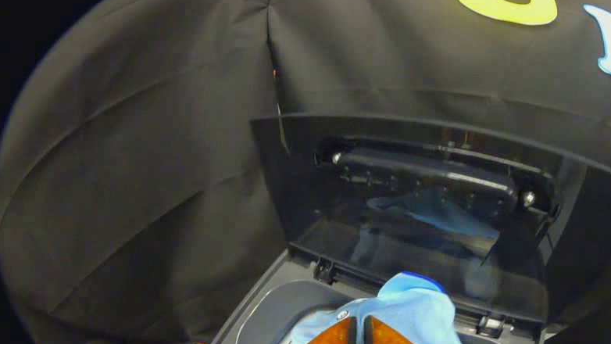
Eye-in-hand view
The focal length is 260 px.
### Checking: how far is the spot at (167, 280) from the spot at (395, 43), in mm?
Approximately 952 millimeters.

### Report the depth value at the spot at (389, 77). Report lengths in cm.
59.0 centimeters from the camera.

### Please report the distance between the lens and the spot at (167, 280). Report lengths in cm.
Roughly 61.9 centimeters from the viewpoint.

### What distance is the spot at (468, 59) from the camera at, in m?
Roughly 0.478 meters from the viewpoint.

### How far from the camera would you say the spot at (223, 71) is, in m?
Looks like 0.586 meters.

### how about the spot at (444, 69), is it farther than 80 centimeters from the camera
Nope.

